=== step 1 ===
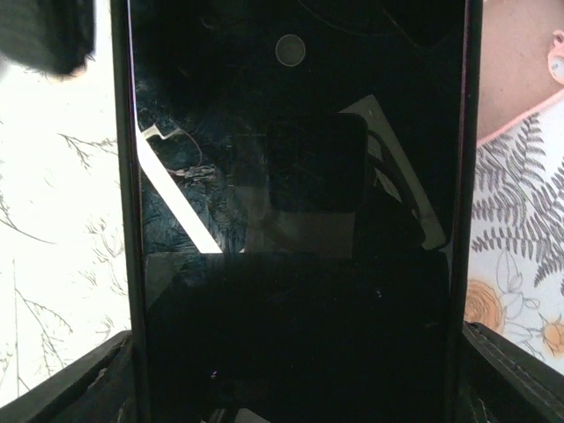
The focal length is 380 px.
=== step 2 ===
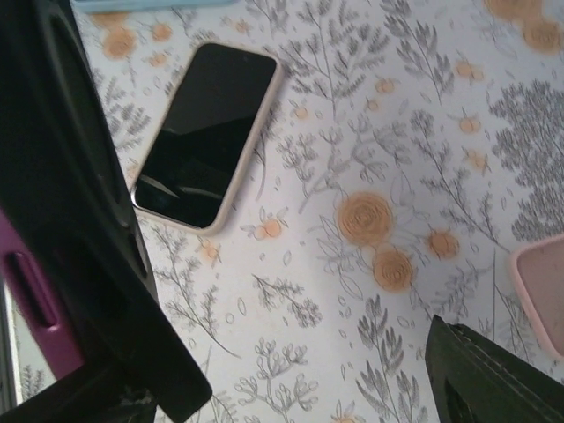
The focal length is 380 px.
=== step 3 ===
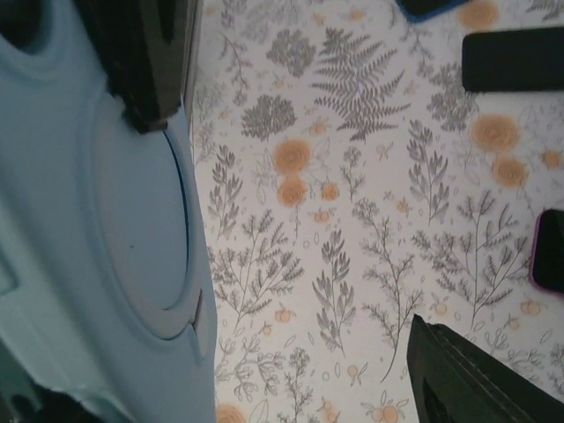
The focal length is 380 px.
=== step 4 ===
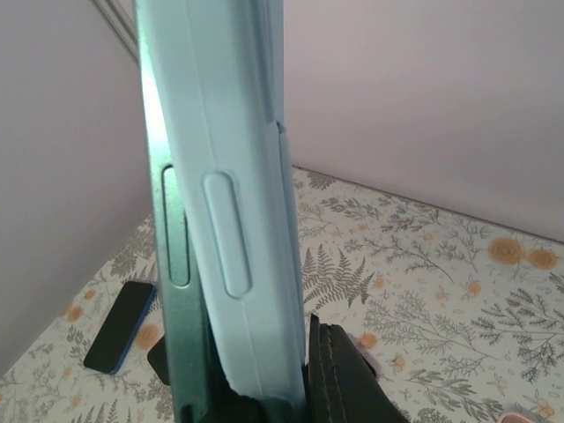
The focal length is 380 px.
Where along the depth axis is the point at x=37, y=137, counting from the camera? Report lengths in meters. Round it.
0.63 m
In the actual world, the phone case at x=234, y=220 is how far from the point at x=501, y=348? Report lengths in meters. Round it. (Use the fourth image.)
0.46 m
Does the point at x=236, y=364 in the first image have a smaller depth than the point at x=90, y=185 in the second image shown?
no
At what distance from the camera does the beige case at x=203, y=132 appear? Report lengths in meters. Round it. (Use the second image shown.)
0.28 m
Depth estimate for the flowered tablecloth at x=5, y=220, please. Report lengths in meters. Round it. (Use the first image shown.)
0.18 m
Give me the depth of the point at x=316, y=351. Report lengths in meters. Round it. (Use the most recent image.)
0.08 m
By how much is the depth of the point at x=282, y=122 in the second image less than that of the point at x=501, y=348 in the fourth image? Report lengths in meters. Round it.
0.11 m
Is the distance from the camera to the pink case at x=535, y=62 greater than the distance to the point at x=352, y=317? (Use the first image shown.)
yes
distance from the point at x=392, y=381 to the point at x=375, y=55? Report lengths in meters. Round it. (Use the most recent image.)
0.36 m
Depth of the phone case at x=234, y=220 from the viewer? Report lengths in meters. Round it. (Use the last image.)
0.05 m
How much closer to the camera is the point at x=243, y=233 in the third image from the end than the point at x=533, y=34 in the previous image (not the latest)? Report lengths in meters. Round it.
0.09 m
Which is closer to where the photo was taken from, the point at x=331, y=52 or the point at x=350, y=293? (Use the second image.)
the point at x=350, y=293
